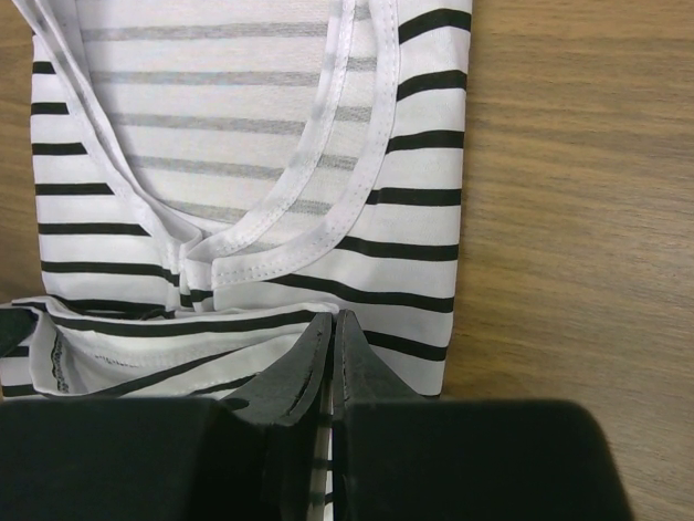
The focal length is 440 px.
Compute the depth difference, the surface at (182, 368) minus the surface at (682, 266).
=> approximately 5.4 cm
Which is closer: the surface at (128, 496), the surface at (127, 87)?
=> the surface at (128, 496)
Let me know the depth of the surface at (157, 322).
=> approximately 18.2 cm
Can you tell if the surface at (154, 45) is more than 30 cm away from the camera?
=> nope
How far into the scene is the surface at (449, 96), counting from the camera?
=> approximately 13.5 cm
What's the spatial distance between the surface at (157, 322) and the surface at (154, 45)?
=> approximately 11.4 cm
